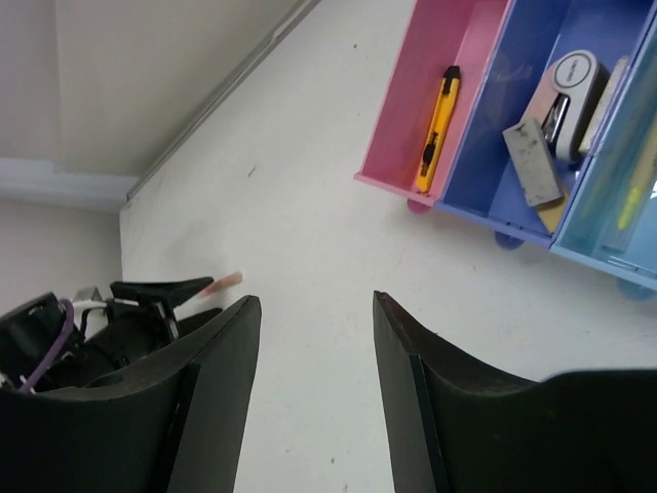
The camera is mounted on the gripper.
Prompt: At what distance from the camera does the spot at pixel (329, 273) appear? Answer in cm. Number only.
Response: 42.3

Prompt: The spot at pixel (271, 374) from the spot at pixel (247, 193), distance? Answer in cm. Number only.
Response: 23.2

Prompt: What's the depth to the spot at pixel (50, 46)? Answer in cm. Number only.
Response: 50.3

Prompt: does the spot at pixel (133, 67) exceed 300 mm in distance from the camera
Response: yes

